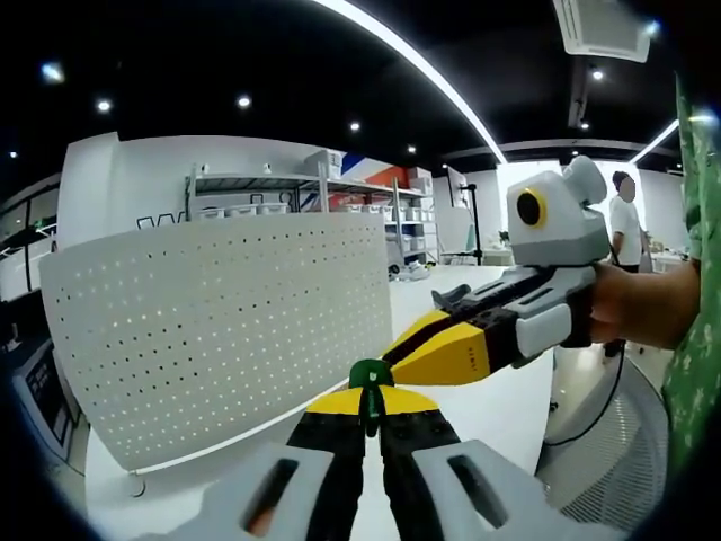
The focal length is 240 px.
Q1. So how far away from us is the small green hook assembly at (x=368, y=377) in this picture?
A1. 0.12 m, roughly.

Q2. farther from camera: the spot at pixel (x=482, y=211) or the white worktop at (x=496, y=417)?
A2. My answer is the spot at pixel (x=482, y=211).

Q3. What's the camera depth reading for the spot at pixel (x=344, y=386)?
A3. I'd estimate 0.49 m.

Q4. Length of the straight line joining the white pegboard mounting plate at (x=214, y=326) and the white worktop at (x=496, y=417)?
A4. Approximately 0.49 m.

